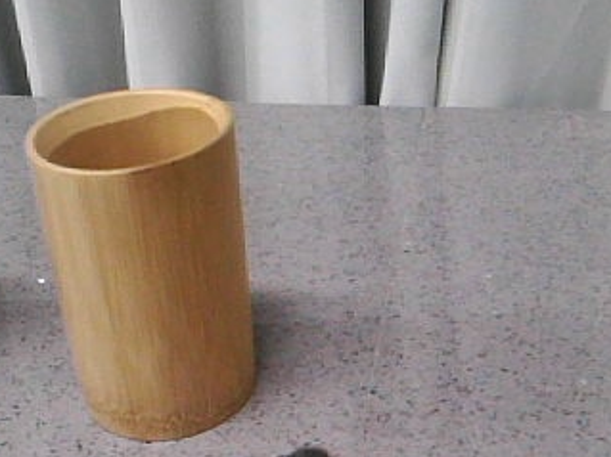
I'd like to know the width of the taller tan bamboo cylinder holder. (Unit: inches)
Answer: about 2.9 inches
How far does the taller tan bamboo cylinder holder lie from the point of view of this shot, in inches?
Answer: about 13.3 inches
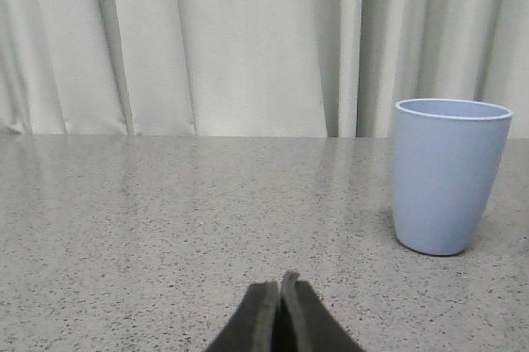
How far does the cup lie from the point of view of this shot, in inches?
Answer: about 11.8 inches
